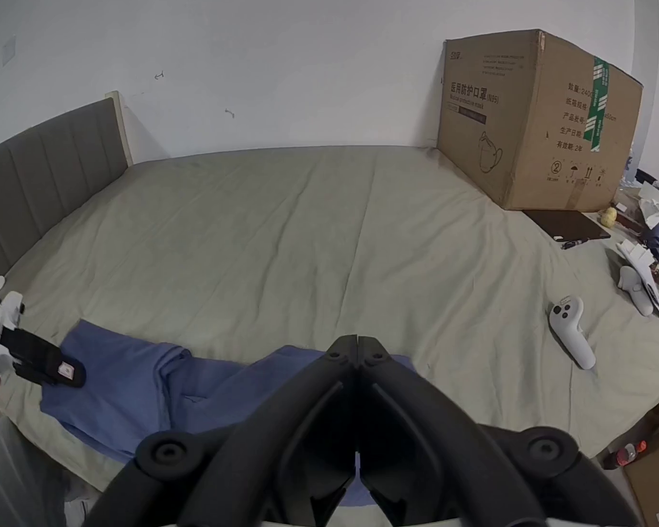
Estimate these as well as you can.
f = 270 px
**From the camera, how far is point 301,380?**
83 mm

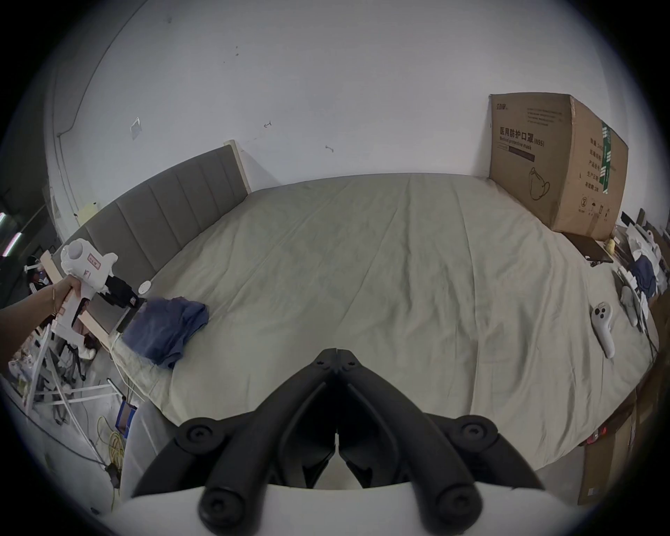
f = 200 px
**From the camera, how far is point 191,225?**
765 mm

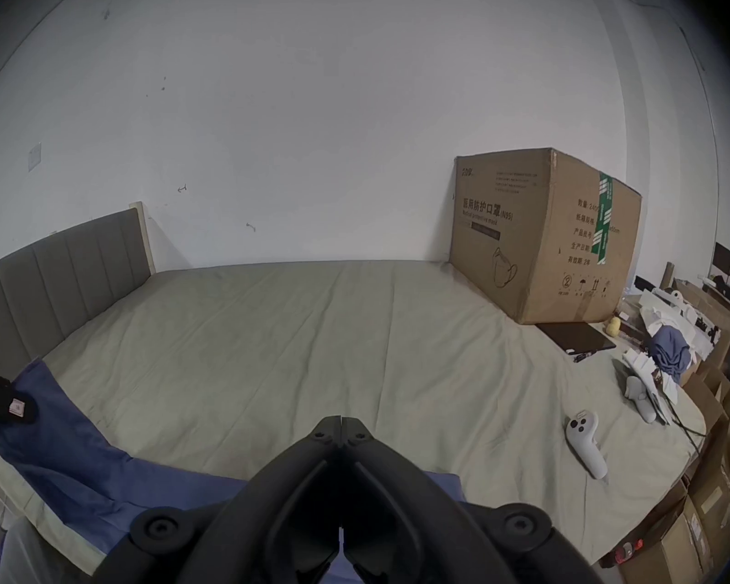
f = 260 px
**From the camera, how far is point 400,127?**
980 mm

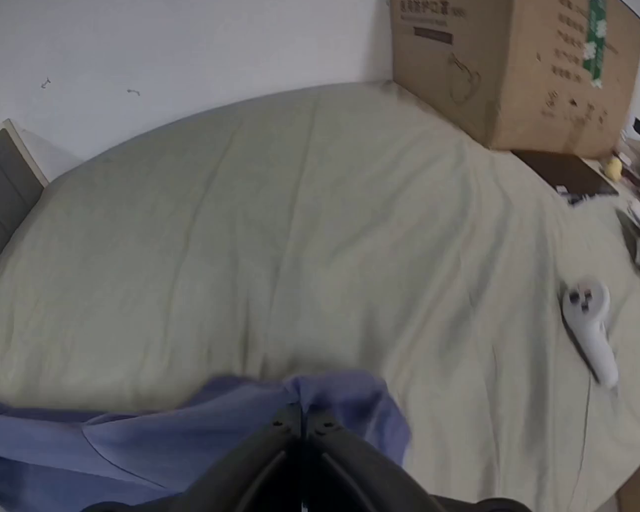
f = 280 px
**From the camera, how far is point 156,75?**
762 mm

